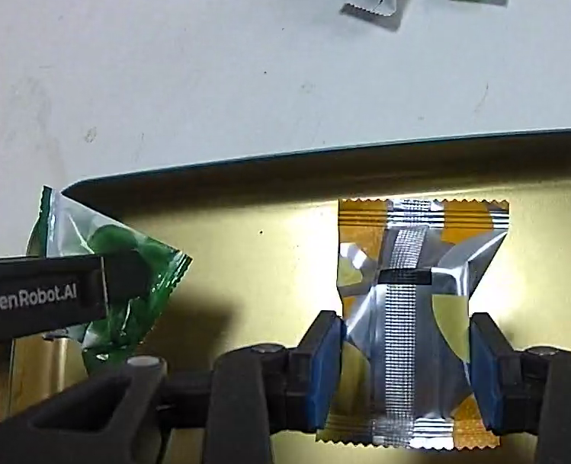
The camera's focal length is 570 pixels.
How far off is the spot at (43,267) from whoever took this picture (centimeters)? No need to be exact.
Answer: 14 centimeters
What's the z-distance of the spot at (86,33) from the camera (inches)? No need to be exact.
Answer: 16 inches
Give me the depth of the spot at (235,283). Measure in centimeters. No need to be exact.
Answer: 27 centimeters
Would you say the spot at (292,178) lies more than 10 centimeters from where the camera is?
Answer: yes
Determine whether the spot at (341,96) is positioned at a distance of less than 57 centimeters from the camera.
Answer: yes
